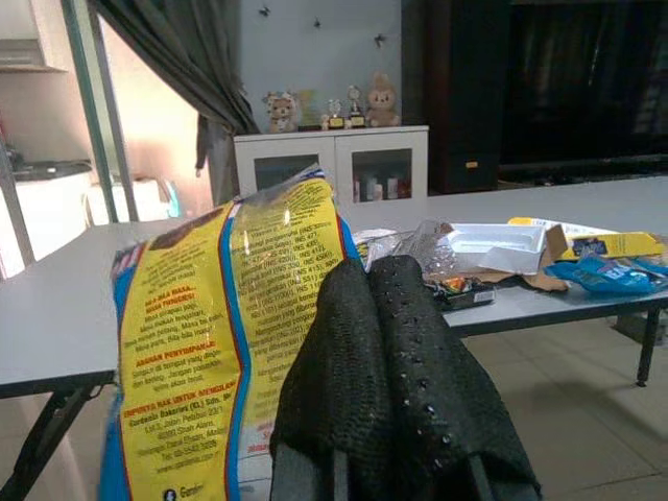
<question>Next: the point at (136, 443) or the point at (381, 350), which is closer to the camera?</question>
<answer>point at (381, 350)</answer>
<question>I want to know how far the point at (271, 326) is from the camera. Answer in cm. Leave out the unit.</question>
<answer>11.5</answer>
<question>Which is nearer in depth, the point at (387, 359) or the point at (647, 296)?</question>
<answer>point at (387, 359)</answer>
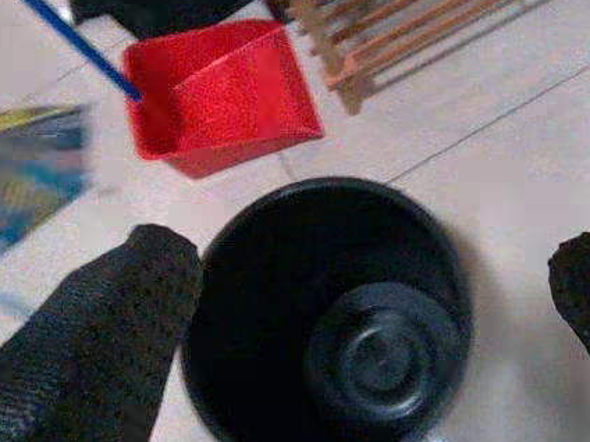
<question>Next: the point at (305, 92) or the point at (498, 307), which is closer to the camera?</question>
<answer>point at (498, 307)</answer>
<question>I want to know how far the point at (560, 56) is from the camera. Answer in cm. Leave out the unit.</question>
<answer>73.4</answer>
<question>Which is nearer in depth, the point at (60, 299) or the point at (212, 249)?</question>
<answer>point at (60, 299)</answer>
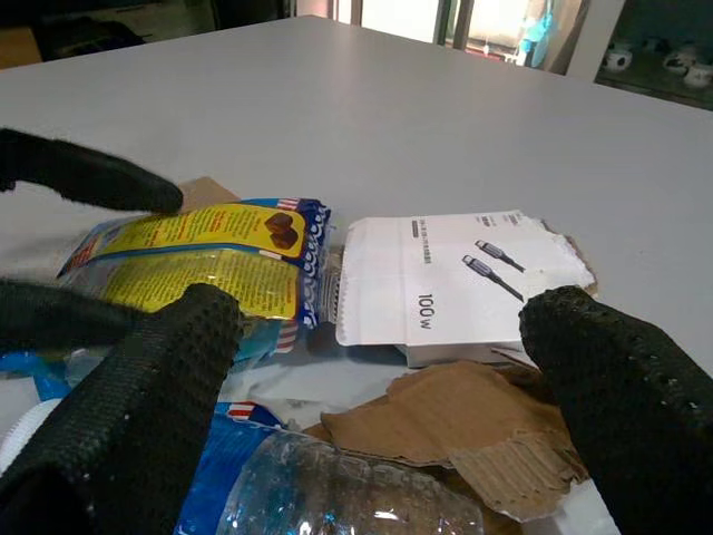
<question>Next: the point at (93, 312) or the point at (135, 455), which is closer to the camera?</question>
<answer>point at (135, 455)</answer>
<question>I want to know how far the point at (369, 353) is from the camera. Answer in cm. Leave out the unit.</question>
<answer>21.1</answer>
<question>Which is nearer in depth, the point at (692, 379) or the point at (475, 420)?</question>
<answer>point at (692, 379)</answer>
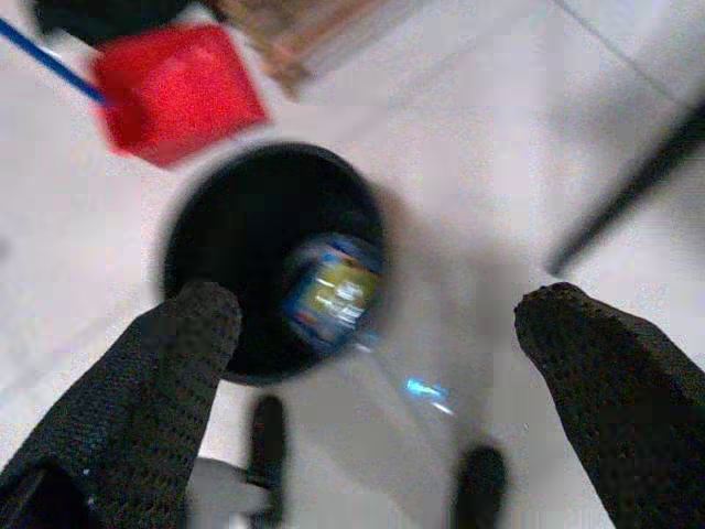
<question>Next: the point at (384, 148) or the point at (152, 461), which is closer to the camera?</question>
<answer>point at (152, 461)</answer>
<question>I want to know how far the point at (632, 335) is from the camera. Answer in cm. Leave out the unit.</question>
<answer>7.3</answer>
